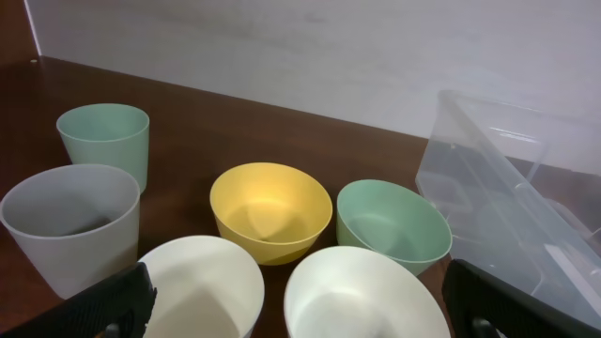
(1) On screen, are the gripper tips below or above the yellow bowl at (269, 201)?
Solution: Below.
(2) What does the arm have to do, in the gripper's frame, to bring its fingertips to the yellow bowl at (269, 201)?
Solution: 3.7 cm left, then 11.9 cm down, then 23.6 cm forward.
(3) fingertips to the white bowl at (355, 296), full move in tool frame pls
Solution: 4.8 cm right, then 14.8 cm down, then 12.3 cm forward.
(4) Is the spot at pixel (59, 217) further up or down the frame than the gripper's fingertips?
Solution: Up.
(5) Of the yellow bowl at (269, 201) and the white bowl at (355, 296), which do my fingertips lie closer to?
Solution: The white bowl.
